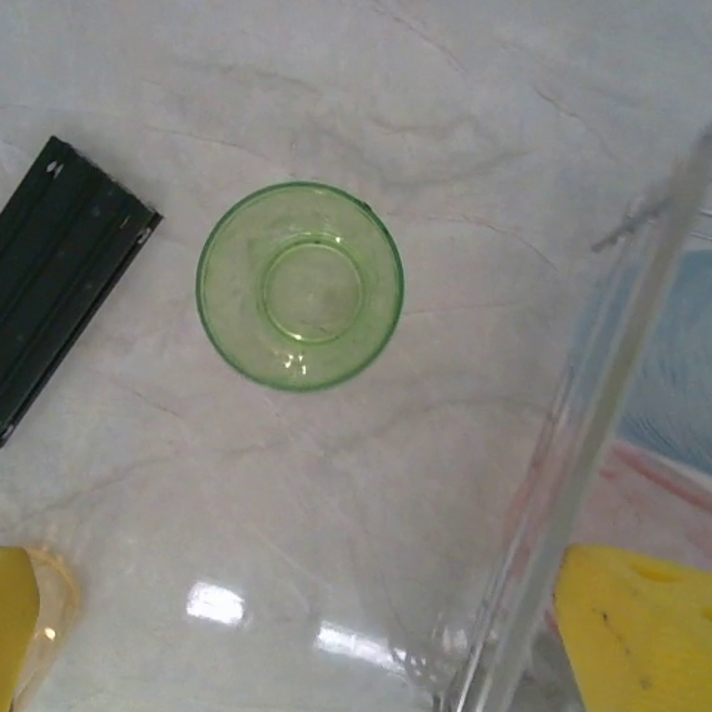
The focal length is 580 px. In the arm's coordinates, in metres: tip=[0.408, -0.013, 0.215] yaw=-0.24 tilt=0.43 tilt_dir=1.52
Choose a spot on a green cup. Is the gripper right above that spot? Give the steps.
Green cup: pixel (298, 287)
Going straight down, the gripper lands at: (325, 416)
Offset right in the image ≈ -0.012 m
Offset up in the image ≈ 0.063 m
Image right, in the arm's axes = (cos(yaw), sin(yaw)) = (cos(-0.24), sin(-0.24)) = (0.971, -0.238)
Image up, in the arm's axes = (-sin(yaw), cos(yaw)) = (0.238, 0.971)
Move = offset right · image right + offset up · image up = -0.012 · (0.971, -0.238) + 0.063 · (0.238, 0.971) = (0.003, 0.064) m
Target = tip + move = (0.408, -0.013) + (0.003, 0.064) = (0.411, 0.051) m
Distance to move = √(0.003² + 0.064²) = 0.064 m
Lined up (within 0.02 m)? 0.064 ≥ 0.02, so no
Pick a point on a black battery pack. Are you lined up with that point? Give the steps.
Black battery pack: pixel (24, 297)
Going straight down, the gripper lands at: (325, 416)
Offset right in the image ≈ -0.142 m
Offset up in the image ≈ 0.059 m
Image right, in the arm's axes = (cos(yaw), sin(yaw)) = (cos(-0.24), sin(-0.24)) = (0.971, -0.238)
Image up, in the arm's axes = (-sin(yaw), cos(yaw)) = (0.238, 0.971)
Move = offset right · image right + offset up · image up = -0.142 · (0.971, -0.238) + 0.059 · (0.238, 0.971) = (-0.124, 0.091) m
Target = tip + move = (0.408, -0.013) + (-0.124, 0.091) = (0.284, 0.078) m
Distance to move = √((-0.124)² + 0.091²) = 0.154 m
Lined up (within 0.02 m)? 0.154 ≥ 0.02, so no
